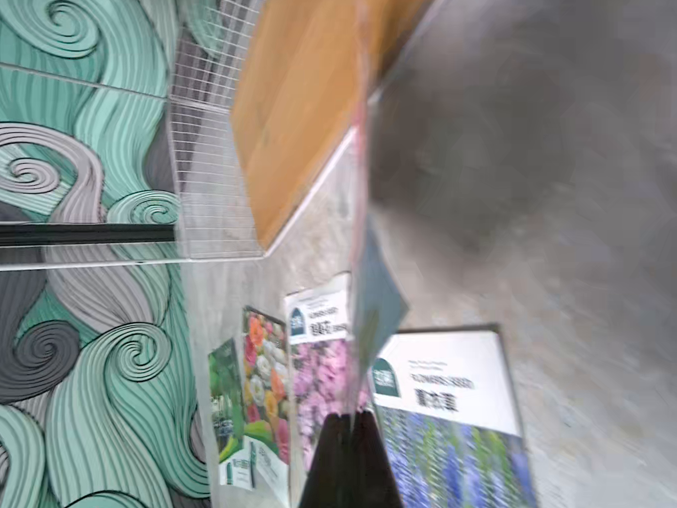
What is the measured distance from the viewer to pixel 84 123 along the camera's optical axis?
55.3 cm

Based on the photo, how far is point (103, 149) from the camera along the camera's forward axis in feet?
1.991

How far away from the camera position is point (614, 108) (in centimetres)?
11.6

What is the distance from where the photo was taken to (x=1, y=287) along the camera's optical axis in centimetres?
64.8

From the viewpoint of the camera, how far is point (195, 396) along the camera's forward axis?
0.728m

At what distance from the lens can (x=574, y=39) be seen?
0.124 m

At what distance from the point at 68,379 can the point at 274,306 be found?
0.567m

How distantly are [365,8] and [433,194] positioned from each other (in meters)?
0.117

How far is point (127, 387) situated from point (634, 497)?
0.778 meters

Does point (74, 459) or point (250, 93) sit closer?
point (250, 93)

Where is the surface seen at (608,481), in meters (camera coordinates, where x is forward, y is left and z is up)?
(0.125, -0.098, -0.077)

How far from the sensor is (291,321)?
295 mm

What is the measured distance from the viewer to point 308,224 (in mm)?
269

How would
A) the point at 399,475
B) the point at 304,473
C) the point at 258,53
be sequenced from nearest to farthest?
the point at 399,475 < the point at 304,473 < the point at 258,53

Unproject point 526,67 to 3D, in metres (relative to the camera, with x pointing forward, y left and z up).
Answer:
(0.138, -0.079, 0.073)

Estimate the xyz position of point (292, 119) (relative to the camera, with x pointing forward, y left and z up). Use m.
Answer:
(0.271, 0.037, 0.102)

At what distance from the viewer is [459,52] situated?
0.531 feet

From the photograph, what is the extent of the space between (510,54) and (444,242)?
3.32 inches

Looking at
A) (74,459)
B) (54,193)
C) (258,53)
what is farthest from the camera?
(54,193)

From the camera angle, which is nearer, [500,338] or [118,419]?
[500,338]

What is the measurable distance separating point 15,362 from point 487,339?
80.1 centimetres

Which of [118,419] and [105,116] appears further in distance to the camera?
[118,419]

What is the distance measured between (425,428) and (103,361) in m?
0.714
